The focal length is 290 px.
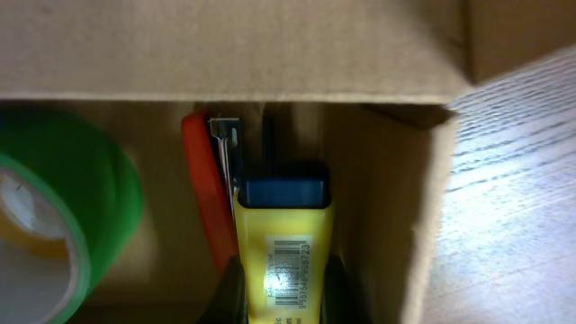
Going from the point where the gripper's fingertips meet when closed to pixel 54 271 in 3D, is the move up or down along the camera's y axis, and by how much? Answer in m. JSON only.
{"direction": "down", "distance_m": 0.020}

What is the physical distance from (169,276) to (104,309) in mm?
45

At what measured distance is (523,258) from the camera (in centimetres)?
18.4

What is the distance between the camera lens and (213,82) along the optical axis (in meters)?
0.048

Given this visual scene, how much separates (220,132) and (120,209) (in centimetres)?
5.8

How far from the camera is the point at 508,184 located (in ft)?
0.544

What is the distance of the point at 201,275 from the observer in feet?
0.563

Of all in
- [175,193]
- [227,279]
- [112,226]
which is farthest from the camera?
[175,193]

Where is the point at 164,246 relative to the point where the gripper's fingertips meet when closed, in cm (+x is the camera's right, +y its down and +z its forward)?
(-6.8, 1.3, 6.9)

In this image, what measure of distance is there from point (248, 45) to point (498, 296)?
0.234 metres

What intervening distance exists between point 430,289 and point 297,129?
0.139m

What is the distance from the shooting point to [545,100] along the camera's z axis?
15.1cm

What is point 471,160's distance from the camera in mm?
159

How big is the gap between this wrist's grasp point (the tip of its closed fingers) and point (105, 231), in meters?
0.079

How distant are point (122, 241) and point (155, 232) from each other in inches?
0.77

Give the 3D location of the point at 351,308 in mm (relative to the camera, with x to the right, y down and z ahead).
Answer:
(14, 32, 63)

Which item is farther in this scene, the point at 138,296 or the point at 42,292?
the point at 138,296

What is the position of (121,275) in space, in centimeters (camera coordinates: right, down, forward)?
(-9.6, 6.7, 16.8)

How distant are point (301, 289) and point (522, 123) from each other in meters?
0.152

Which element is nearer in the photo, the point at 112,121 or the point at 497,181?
the point at 112,121

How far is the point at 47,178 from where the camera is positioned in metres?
0.101

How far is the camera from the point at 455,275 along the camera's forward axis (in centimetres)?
18.5

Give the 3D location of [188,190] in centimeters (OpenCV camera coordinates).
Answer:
(-5.1, 1.6, 15.4)

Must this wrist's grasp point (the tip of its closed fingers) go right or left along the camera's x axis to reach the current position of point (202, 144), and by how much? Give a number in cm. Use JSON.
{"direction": "left", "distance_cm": 3.6}

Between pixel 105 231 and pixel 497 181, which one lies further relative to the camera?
pixel 497 181

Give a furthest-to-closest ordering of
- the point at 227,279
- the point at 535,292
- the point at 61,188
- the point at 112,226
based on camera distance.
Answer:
the point at 535,292 → the point at 112,226 → the point at 61,188 → the point at 227,279

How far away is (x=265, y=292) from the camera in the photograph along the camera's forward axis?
0.281ft
